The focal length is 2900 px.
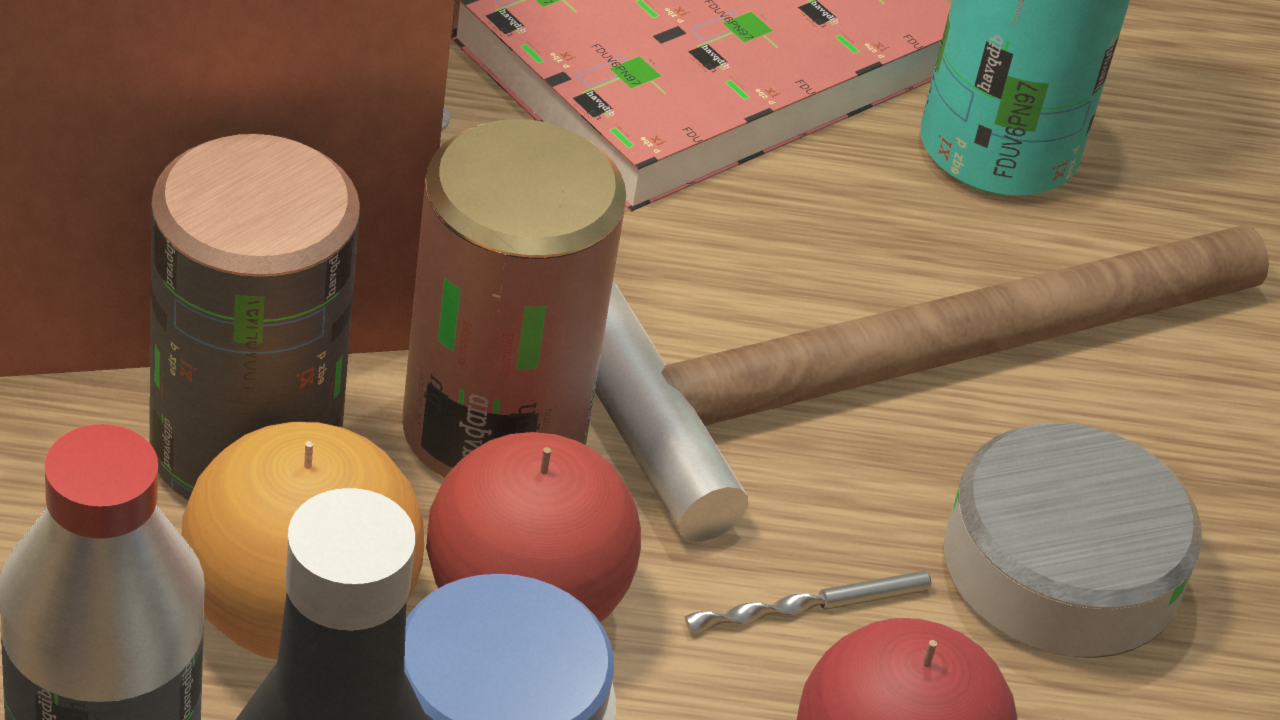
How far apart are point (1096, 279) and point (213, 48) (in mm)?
354

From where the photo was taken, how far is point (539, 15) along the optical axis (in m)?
1.168

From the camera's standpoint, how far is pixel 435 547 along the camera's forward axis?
940mm

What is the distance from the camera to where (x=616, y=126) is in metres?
1.125

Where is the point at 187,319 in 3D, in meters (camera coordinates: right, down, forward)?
(-0.145, -0.013, 0.927)

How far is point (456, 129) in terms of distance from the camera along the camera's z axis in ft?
3.763

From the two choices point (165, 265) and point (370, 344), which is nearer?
point (165, 265)

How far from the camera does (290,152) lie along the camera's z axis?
0.941 meters

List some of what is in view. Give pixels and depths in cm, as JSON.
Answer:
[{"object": "can", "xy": [247, 296], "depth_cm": 91.2}]

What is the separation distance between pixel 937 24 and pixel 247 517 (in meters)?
0.426

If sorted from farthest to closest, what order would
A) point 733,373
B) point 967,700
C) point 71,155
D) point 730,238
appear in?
point 730,238 → point 733,373 → point 71,155 → point 967,700

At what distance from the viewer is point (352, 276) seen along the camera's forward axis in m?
0.943

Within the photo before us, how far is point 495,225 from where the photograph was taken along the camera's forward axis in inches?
36.58

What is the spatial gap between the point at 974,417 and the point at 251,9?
12.38 inches

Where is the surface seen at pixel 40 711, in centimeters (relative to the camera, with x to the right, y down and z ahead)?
(-16.9, 9.9, 81.5)

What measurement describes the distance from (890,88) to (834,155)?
0.155 ft

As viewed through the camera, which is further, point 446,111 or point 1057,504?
point 446,111

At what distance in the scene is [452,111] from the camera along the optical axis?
1154mm
